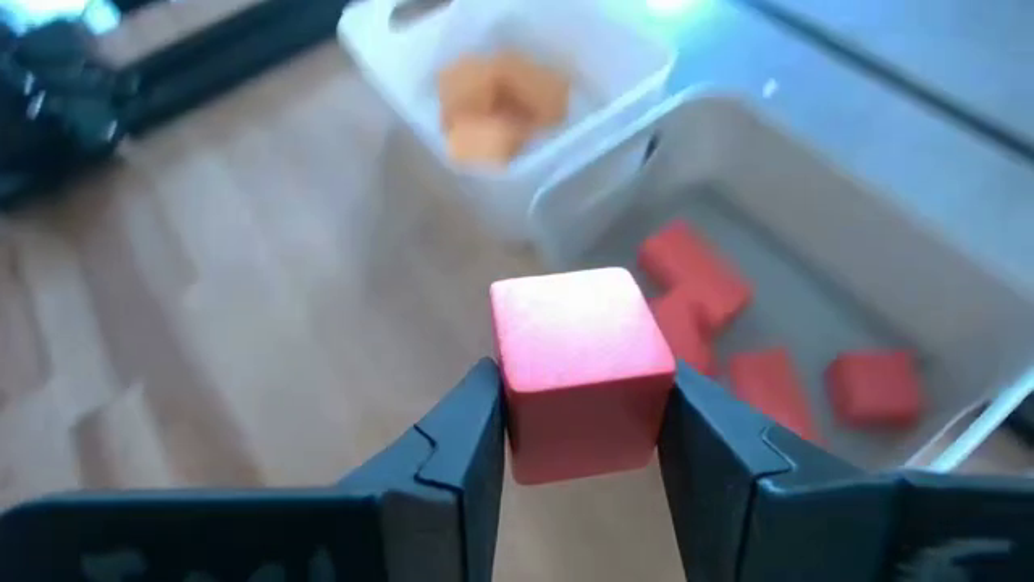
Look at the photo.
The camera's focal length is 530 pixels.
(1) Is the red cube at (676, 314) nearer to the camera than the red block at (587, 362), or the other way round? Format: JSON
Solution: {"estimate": "red block"}
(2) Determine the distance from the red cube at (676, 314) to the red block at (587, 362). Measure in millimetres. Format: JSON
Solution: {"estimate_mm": 194}
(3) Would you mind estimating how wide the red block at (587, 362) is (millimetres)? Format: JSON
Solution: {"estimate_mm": 30}
